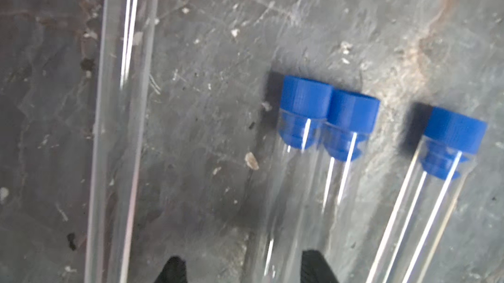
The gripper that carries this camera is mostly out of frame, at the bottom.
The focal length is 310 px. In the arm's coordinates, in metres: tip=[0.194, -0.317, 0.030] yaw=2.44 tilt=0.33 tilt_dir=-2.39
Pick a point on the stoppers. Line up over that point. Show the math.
Stoppers: pixel (303, 104)
Going straight down, the gripper lands at: (238, 241)
Gap right in the image ≈ 0.020 m
Gap up in the image ≈ 0.049 m
Image right, in the arm's axes = (cos(yaw), sin(yaw)) = (cos(2.44), sin(2.44)) = (-0.764, 0.645)
Image up, in the arm's axes = (-sin(yaw), cos(yaw)) = (-0.645, -0.764)
Move = gap right · image right + gap up · image up = 0.020 · (-0.764, 0.645) + 0.049 · (-0.645, -0.764) = (-0.047, -0.025) m
Goal = tip + move = (0.194, -0.317) + (-0.047, -0.025) = (0.147, -0.342) m
Distance to move = √((-0.047)² + (-0.025)²) = 0.053 m
Lined up before the move (within 0.02 m)? 0.053 ≥ 0.02, so no
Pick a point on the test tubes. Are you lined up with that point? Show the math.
Test tubes: pixel (282, 215)
Going straight down, the gripper lands at: (238, 241)
Gap right in the image ≈ 0.016 m
Gap up in the image ≈ 0.009 m
Image right, in the arm's axes = (cos(yaw), sin(yaw)) = (cos(2.44), sin(2.44)) = (-0.764, 0.645)
Image up, in the arm's axes = (-sin(yaw), cos(yaw)) = (-0.645, -0.764)
Move = gap right · image right + gap up · image up = 0.016 · (-0.764, 0.645) + 0.009 · (-0.645, -0.764) = (-0.018, 0.003) m
Goal = tip + move = (0.194, -0.317) + (-0.018, 0.003) = (0.176, -0.314) m
Distance to move = √((-0.018)² + 0.003²) = 0.018 m
Lined up (within 0.02 m)? 0.018 < 0.02, so yes
